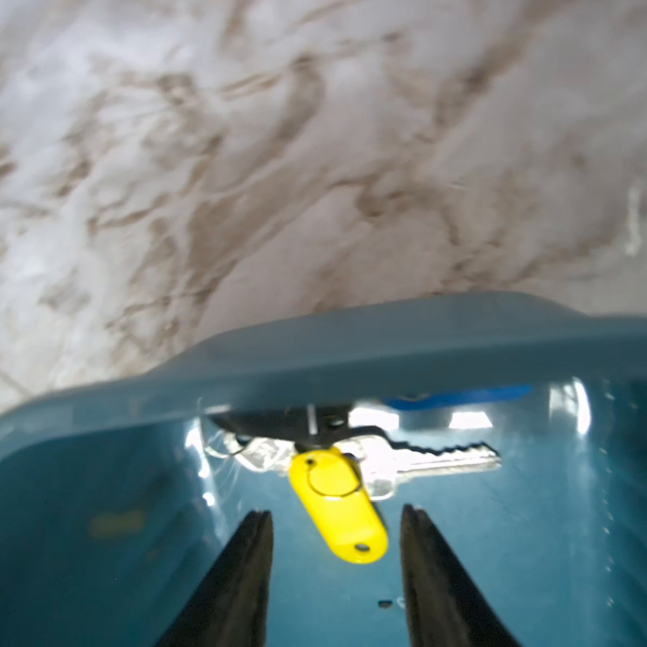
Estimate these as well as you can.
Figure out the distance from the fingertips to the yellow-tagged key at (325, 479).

25 millimeters, roughly.

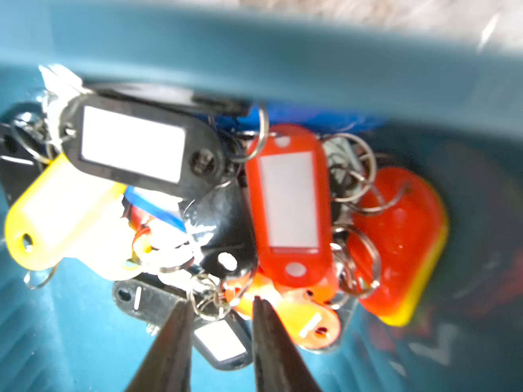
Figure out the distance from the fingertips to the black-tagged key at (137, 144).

64 millimeters, roughly.

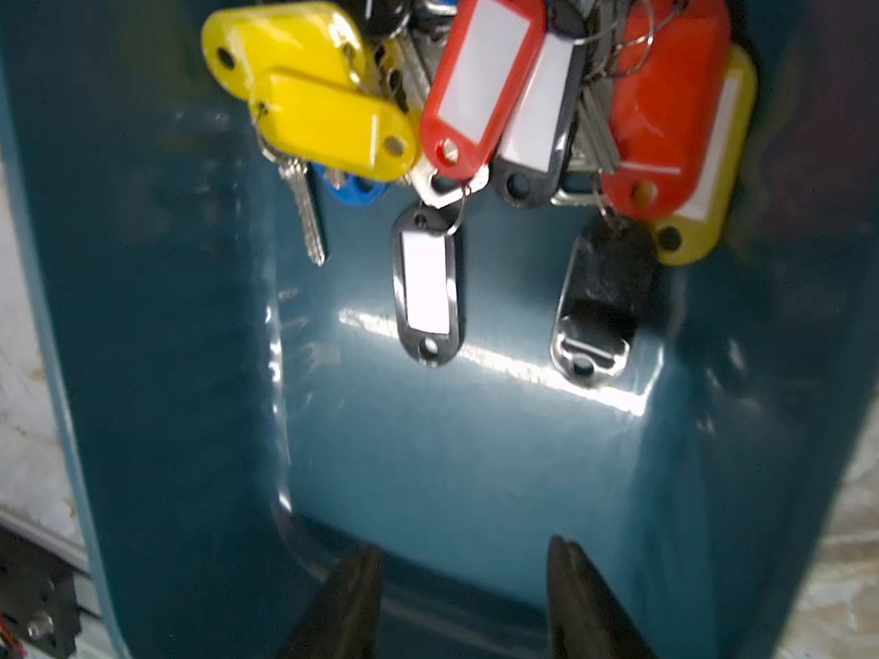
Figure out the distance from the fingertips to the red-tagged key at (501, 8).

113 millimeters, roughly.

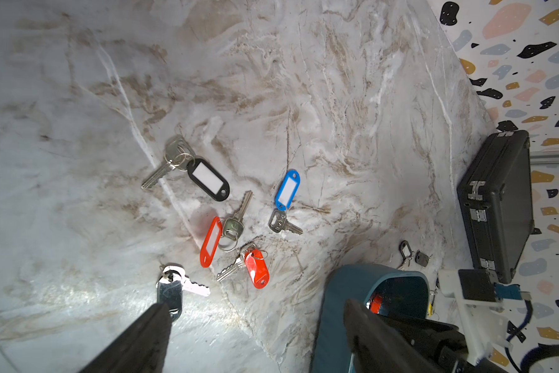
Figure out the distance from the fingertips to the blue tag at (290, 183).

171 millimeters, roughly.

